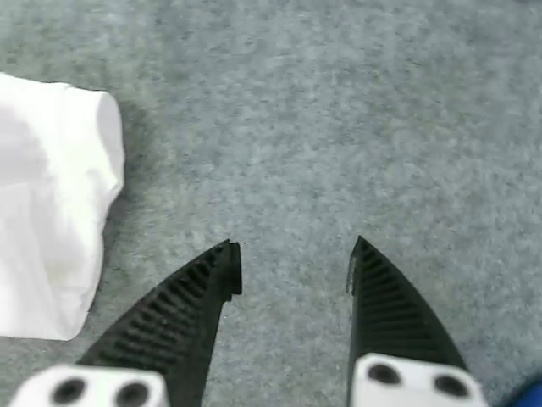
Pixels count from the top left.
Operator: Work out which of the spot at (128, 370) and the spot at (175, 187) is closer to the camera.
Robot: the spot at (128, 370)
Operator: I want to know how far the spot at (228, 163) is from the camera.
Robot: 21.3 centimeters
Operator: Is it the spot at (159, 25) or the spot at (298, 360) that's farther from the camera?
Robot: the spot at (298, 360)
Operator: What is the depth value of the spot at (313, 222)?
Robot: 22.0 centimeters
